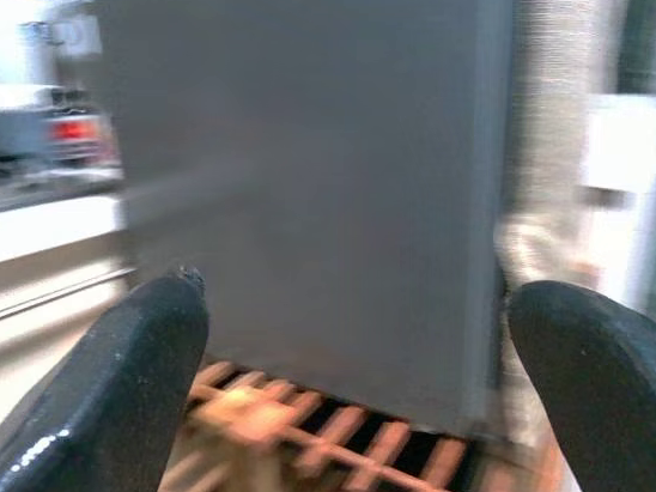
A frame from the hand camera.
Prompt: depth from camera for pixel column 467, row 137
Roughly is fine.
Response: 234mm.

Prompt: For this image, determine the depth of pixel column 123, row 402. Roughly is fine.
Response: 63mm.

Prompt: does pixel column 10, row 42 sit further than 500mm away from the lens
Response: Yes.

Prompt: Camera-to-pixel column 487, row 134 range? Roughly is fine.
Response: 229mm.

